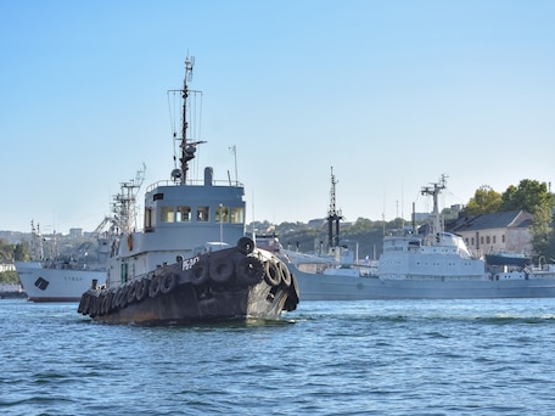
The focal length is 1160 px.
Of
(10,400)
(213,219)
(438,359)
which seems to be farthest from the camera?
(213,219)

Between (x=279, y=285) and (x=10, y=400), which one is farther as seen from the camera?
(x=279, y=285)

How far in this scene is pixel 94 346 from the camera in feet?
122

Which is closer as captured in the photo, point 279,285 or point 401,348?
point 401,348

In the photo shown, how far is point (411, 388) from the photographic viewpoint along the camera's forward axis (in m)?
24.1

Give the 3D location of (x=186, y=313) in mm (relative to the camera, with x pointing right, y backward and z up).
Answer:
(-3213, -41117, -3731)

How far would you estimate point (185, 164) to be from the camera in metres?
52.2

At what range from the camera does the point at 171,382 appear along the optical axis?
25077mm

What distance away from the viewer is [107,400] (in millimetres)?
22584

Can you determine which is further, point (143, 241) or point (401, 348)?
point (143, 241)

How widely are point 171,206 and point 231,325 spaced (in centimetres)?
836

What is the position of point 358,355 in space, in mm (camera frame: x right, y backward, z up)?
(2249, -32286, -4111)

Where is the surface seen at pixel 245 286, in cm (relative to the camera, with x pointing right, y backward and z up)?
(-112, -4023, -272)

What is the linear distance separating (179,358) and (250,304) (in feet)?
36.1

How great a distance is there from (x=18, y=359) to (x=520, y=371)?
14.8 metres

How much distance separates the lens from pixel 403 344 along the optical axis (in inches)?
1433

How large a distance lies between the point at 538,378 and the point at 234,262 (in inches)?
633

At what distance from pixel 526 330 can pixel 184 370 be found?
66.5ft

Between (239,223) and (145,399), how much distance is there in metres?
26.0

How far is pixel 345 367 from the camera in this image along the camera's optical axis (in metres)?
28.5

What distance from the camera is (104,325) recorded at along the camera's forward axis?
51.3 meters

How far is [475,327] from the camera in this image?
1808 inches

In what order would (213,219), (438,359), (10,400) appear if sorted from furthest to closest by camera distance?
(213,219) > (438,359) > (10,400)
